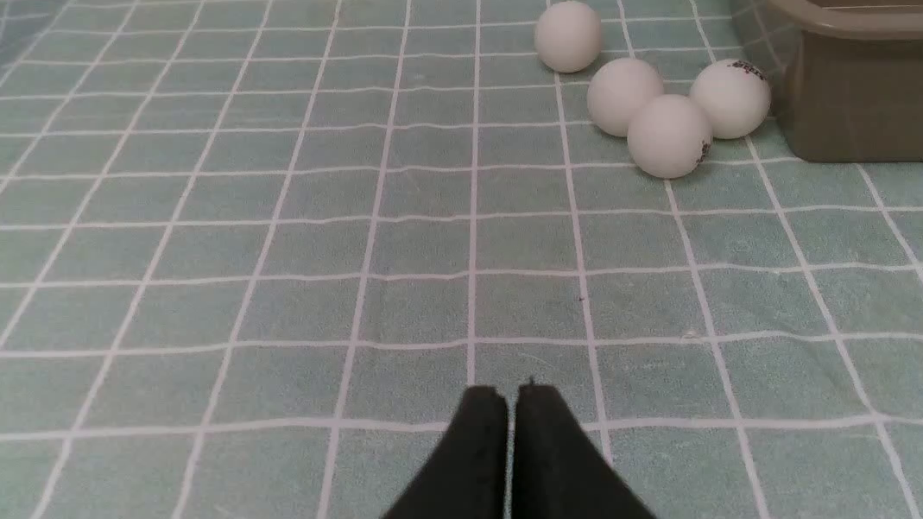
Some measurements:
The ball at (x=626, y=82) is approximately 4 centimeters in width.
